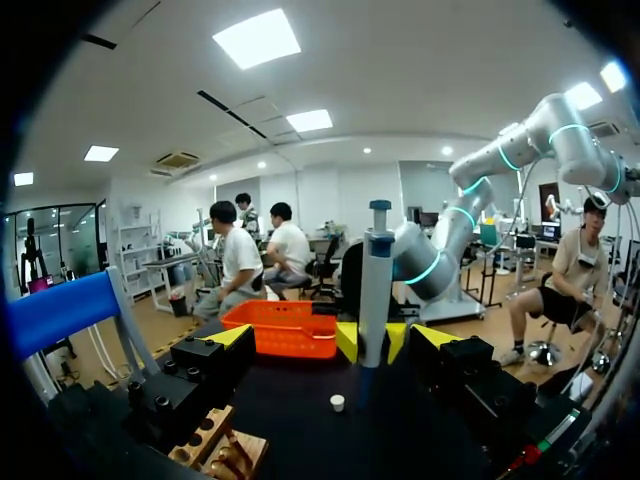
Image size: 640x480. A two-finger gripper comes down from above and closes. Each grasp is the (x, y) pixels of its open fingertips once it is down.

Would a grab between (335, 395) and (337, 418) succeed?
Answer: Yes

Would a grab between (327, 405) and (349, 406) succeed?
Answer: Yes

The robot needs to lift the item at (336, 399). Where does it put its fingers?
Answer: [[325, 407], [350, 405]]

